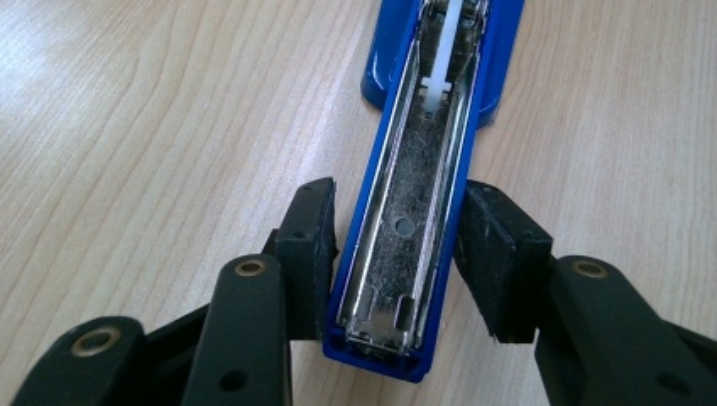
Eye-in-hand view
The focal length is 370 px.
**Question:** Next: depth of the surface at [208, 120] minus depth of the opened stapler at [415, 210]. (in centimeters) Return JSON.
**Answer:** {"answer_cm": 4.0}

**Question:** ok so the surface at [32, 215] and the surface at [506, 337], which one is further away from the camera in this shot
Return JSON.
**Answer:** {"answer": "surface at [32, 215]"}

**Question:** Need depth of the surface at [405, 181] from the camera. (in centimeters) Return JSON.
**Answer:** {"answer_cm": 9.5}

